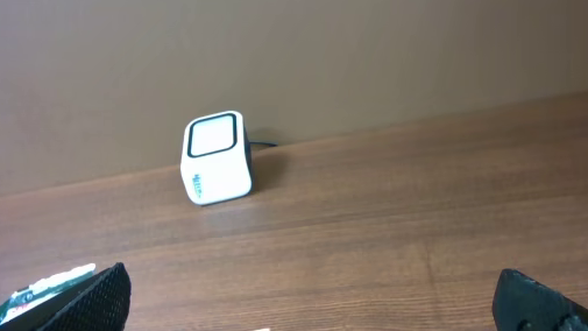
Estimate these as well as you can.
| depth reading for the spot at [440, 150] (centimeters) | 50.7 |
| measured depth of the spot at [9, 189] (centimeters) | 73.9 |
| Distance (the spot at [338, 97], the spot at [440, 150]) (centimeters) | 18.4 |
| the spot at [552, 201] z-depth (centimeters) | 37.0 |
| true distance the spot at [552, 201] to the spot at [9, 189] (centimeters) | 88.1 |
